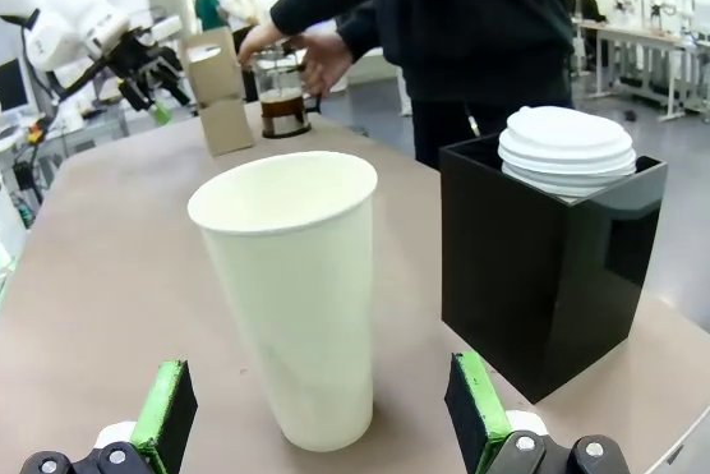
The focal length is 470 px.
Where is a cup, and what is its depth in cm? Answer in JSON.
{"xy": [295, 298], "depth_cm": 19.8}
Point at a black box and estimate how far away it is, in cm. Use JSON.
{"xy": [544, 272], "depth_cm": 23.0}
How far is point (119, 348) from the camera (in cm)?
39.4
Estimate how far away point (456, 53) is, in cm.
60.7
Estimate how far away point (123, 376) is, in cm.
36.2
